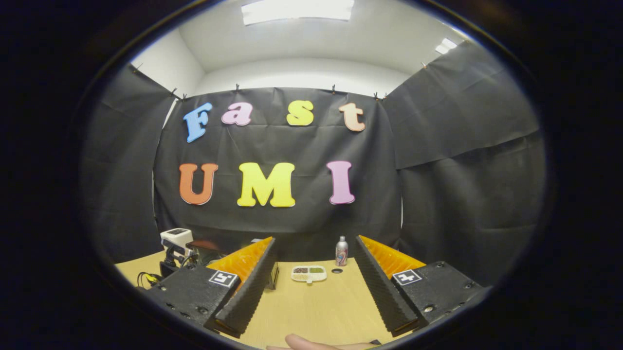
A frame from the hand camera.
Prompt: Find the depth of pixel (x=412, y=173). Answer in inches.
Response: 36.4

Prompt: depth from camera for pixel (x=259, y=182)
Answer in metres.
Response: 0.921

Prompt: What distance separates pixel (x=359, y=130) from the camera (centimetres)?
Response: 110.3

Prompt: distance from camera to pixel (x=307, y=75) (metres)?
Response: 1.167

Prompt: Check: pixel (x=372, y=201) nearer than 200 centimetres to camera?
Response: Yes

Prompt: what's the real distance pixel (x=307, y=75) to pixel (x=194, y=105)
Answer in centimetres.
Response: 106.1

